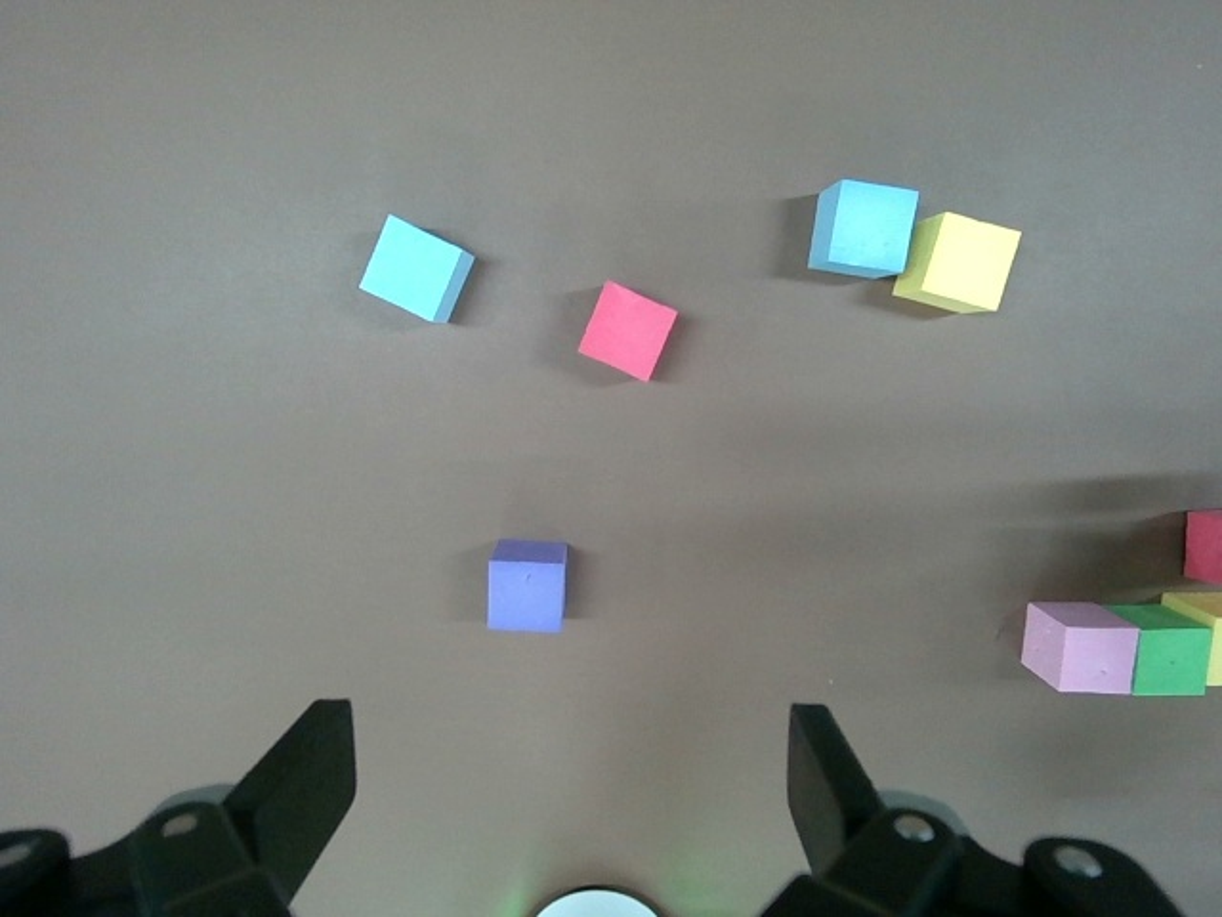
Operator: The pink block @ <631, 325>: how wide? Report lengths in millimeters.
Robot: 58 mm
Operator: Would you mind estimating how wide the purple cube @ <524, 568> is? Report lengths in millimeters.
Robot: 60 mm
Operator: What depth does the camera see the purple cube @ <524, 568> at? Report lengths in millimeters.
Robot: 598 mm
